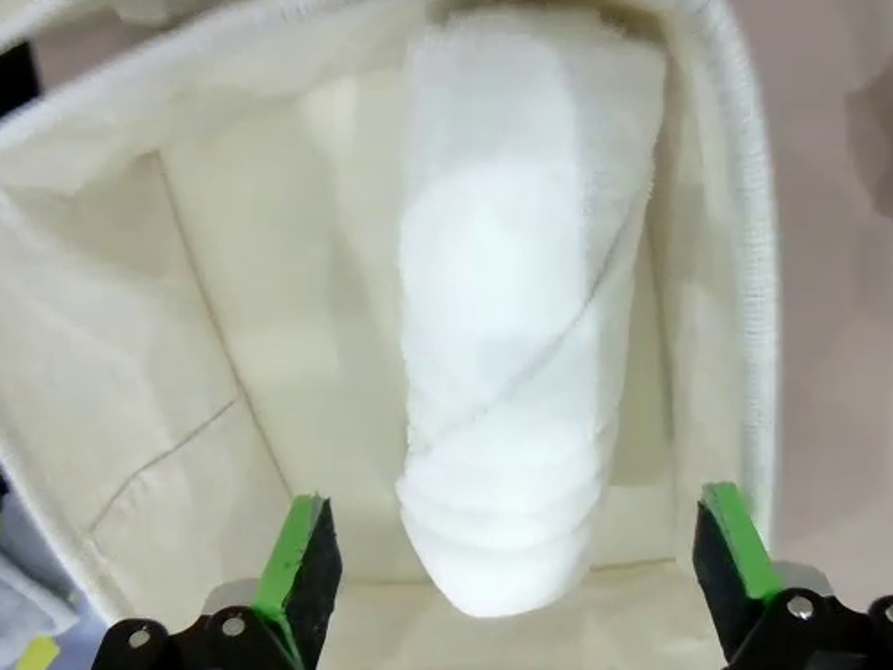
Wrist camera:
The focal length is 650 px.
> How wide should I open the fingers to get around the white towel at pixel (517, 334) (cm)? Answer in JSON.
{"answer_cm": 7.3}
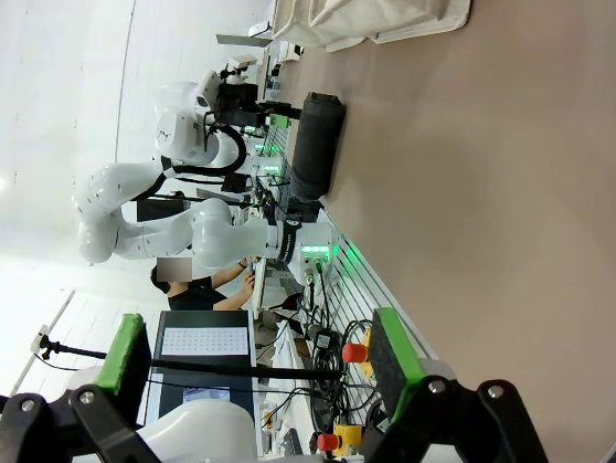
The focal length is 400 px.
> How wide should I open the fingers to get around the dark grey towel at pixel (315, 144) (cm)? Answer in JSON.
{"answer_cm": 8.0}
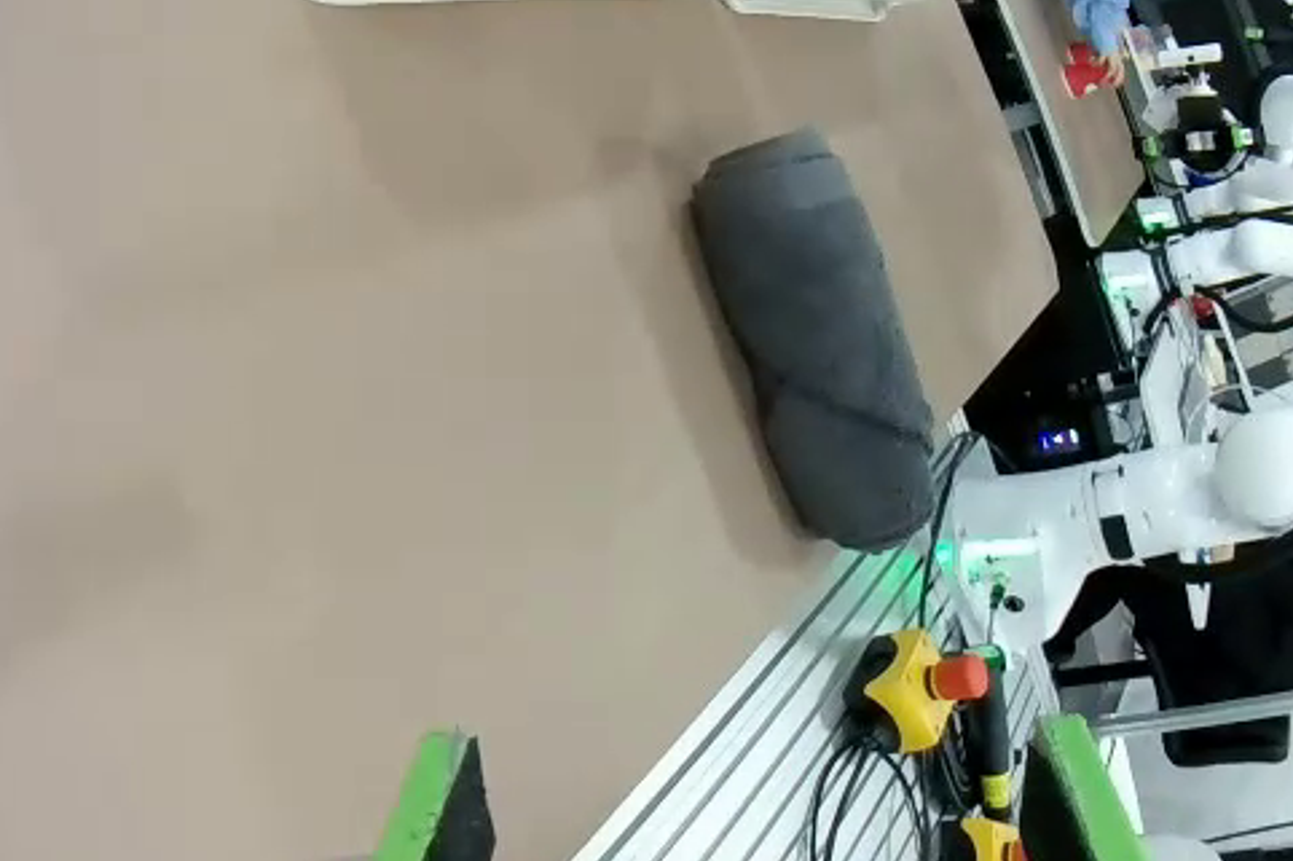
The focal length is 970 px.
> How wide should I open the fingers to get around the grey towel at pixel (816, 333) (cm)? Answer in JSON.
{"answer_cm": 7.9}
